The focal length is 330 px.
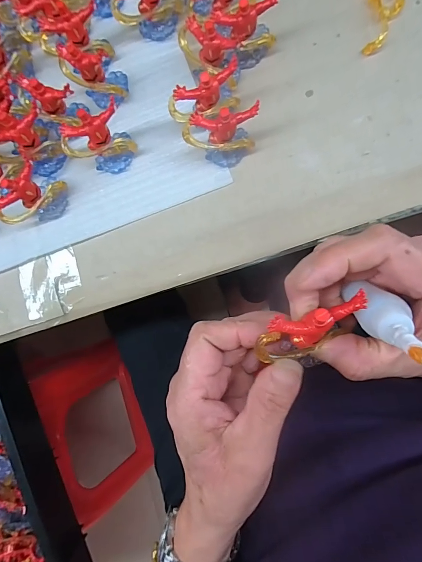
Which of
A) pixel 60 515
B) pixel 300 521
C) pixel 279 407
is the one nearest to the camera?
pixel 279 407

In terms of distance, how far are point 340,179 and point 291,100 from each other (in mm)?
78

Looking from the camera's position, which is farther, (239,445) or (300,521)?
(300,521)

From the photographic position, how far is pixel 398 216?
276 millimetres

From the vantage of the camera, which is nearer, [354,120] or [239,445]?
[239,445]

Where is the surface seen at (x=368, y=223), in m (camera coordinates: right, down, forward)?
(0.130, -0.047, 0.276)

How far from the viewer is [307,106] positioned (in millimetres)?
276

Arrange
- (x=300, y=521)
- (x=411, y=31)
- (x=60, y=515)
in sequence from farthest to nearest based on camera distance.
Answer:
1. (x=60, y=515)
2. (x=411, y=31)
3. (x=300, y=521)

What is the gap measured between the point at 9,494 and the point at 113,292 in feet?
1.462

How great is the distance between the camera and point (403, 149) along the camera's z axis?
0.263 metres

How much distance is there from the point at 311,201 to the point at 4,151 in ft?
0.884

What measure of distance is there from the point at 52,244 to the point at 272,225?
193 millimetres

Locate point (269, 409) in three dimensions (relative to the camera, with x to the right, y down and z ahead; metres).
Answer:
(0.030, 0.065, 0.169)

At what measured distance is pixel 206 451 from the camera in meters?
0.175

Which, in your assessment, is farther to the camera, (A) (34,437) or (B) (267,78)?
(A) (34,437)

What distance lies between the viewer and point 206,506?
18.2cm

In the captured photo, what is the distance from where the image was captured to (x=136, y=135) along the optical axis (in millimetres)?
287

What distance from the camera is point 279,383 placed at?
0.170m

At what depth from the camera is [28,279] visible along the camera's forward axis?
0.977 ft

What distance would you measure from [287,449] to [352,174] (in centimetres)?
22.0

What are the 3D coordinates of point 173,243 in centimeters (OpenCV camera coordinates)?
(-3.2, -3.2, 28.3)

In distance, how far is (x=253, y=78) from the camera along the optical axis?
283mm

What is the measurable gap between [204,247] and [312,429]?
6.71 inches
